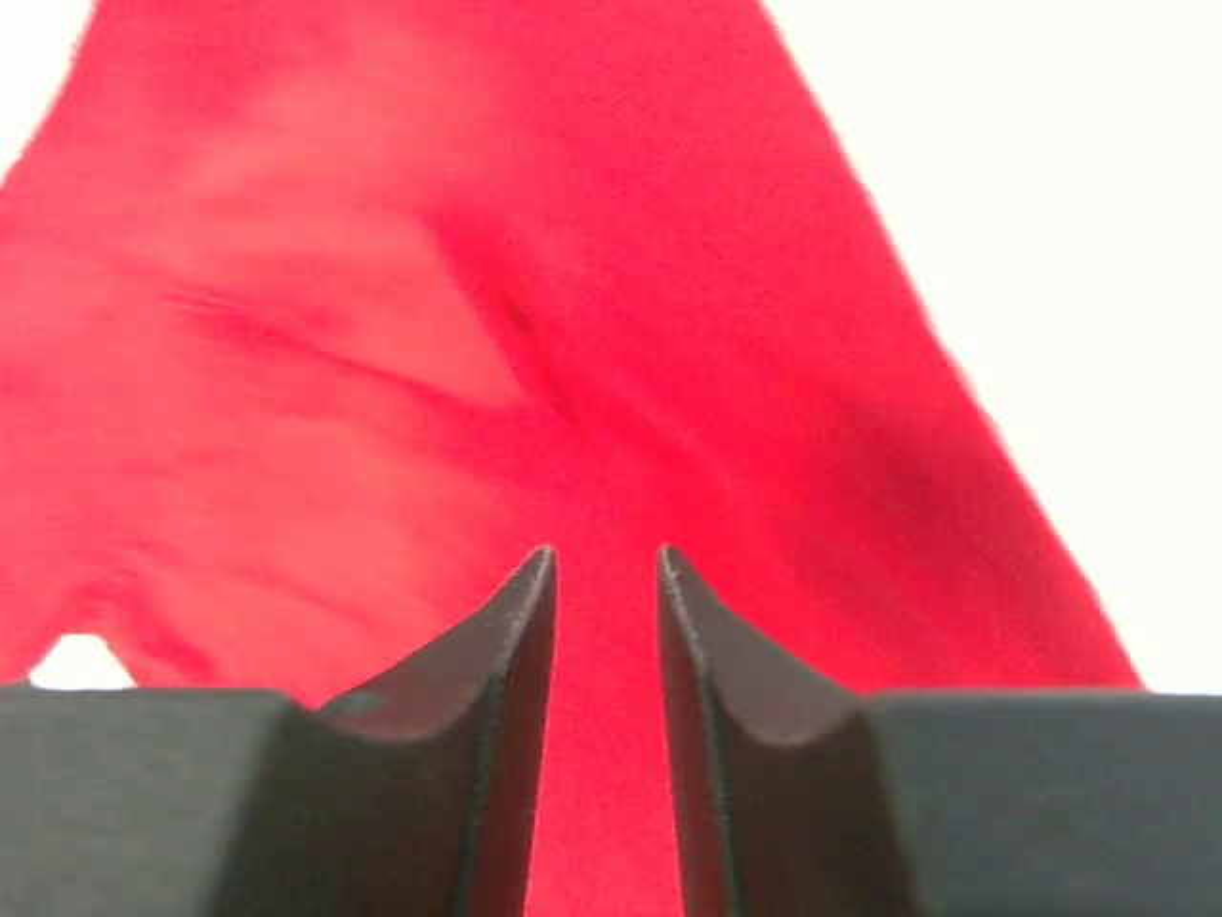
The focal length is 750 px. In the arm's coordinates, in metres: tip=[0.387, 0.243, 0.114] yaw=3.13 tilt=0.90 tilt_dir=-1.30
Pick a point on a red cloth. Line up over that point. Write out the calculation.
Red cloth: at (396, 295)
Spot straight below the gripper: (710, 520)
Gap right in the image: about -0.118 m
Gap up in the image: about 0.080 m
Image right, in the arm's axes = (cos(yaw), sin(yaw)) = (cos(3.13), sin(3.13)) = (-1.000, 0.012)
Image up, in the arm's axes = (-sin(yaw), cos(yaw)) = (-0.012, -1.000)
Move = gap right * image right + gap up * image up = -0.118 * (-1.000, 0.012) + 0.080 * (-0.012, -1.000) = (0.117, -0.081) m
Target = tip + move = (0.387, 0.243) + (0.117, -0.081) = (0.504, 0.162) m
Length of the move = sqrt(0.117^2 + (-0.081)^2) = 0.142 m
Lined up before moving (within 0.02 m)? 0.142 >= 0.02, so no
